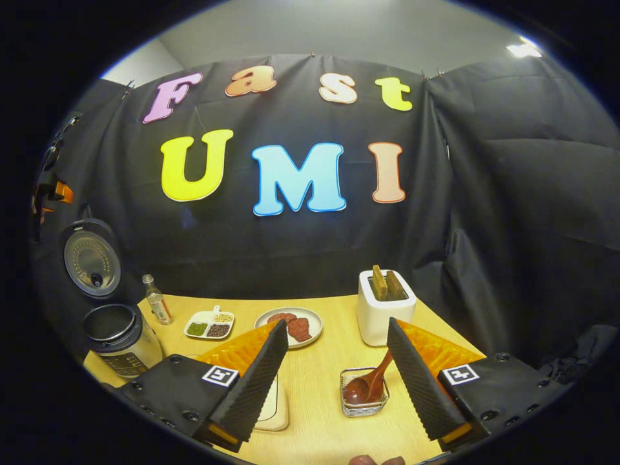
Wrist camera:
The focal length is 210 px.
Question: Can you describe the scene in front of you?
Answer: I see a light wooden table with a white toaster holding bread, a plate of reddish-brown food, a divided white dish, a small bottle, an open cooker and a small clear container with a reddish-brown spoon in it. Behind the table hangs a black curtain with colorful letters spelling "Fast UMI". My two black and orange gripper fingers reach in from the bottom of the view.

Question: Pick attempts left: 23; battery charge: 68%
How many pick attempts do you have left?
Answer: I have 23 pick attempts left.

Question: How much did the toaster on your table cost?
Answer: I can't tell what the toaster cost just from looking at it.

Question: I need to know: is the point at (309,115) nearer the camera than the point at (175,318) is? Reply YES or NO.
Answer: NO

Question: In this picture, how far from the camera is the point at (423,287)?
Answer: It's roughly 34.0 inches from the lens.

